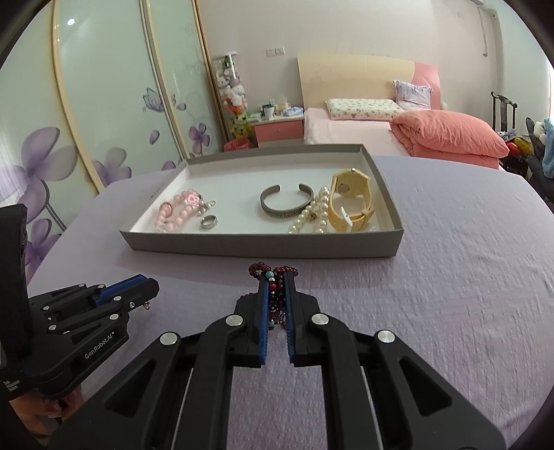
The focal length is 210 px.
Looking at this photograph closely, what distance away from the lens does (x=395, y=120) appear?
3.694 ft

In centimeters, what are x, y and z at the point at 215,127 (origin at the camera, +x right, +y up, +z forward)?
(-59.8, 96.5, 190.1)

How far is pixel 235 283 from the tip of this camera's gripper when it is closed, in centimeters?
6.9

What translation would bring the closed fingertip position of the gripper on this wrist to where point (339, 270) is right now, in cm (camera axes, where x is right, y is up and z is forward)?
(5.4, -0.3, 4.9)

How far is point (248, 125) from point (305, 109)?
1.833 ft

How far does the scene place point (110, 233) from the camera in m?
0.29

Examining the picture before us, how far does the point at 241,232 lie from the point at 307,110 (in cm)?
183.8

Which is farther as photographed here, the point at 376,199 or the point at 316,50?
the point at 316,50

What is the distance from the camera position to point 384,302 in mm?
146

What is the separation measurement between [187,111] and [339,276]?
1721 mm

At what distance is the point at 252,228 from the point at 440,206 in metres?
0.24

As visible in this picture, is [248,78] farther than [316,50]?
Yes

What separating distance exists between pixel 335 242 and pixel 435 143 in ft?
3.35

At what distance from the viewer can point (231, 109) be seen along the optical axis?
5.823ft

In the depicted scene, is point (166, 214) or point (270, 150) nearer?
point (166, 214)

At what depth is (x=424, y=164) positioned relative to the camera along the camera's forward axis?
0.30 m

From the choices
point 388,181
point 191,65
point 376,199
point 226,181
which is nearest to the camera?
point 376,199

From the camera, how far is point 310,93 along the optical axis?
1.68 meters

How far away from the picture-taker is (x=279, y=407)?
10.1 cm

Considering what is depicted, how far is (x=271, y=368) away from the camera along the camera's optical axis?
12.4 centimetres

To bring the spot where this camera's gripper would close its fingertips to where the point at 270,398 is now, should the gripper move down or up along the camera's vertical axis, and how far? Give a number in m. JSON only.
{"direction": "down", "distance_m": 0.078}

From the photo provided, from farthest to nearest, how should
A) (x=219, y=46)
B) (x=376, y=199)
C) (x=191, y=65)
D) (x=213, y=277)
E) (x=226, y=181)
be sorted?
(x=219, y=46) → (x=191, y=65) → (x=226, y=181) → (x=376, y=199) → (x=213, y=277)

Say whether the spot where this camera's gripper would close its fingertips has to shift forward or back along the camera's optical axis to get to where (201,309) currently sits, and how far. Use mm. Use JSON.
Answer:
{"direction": "forward", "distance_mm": 39}

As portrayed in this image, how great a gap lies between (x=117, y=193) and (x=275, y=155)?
1.312 ft

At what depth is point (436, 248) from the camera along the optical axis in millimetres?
172

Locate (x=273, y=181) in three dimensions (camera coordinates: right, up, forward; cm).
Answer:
(-0.4, 6.2, 30.6)

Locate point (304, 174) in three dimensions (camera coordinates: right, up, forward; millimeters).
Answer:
(42, 75, 309)
